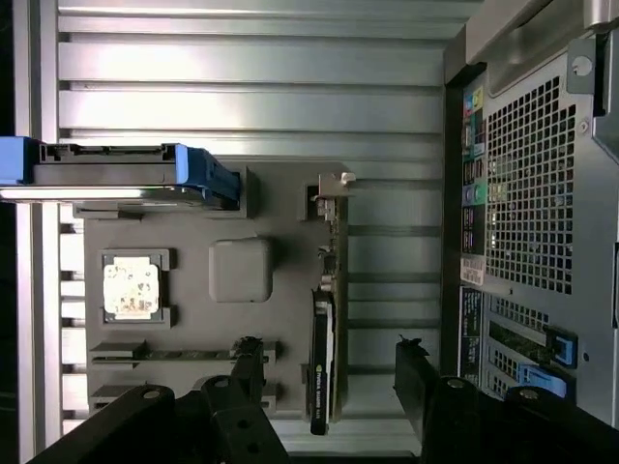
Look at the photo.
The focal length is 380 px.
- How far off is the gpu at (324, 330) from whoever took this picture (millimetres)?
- 242 mm
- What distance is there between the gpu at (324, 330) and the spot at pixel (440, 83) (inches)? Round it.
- 9 in
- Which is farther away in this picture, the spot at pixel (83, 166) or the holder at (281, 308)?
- The holder at (281, 308)
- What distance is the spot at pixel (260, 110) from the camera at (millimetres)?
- 317 mm
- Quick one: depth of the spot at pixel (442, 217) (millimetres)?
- 309 mm
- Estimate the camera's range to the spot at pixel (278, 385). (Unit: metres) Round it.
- 0.32 m
